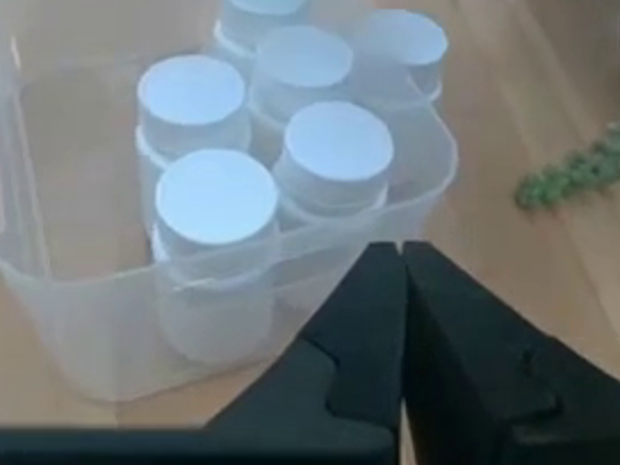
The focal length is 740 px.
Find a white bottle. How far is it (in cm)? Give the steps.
Location: (192, 85)
Edge pixels: (138, 147), (249, 137)
Apparent size = √((249 - 138)² + (147 - 137)²) = 111 px
Actual size ≈ 3.7 cm
Depth = focal length × actual size / apparent size = 740 × 3.7 / 111 = 24.7 cm
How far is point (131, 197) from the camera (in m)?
0.307
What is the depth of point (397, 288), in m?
0.086
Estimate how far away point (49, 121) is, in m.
0.330
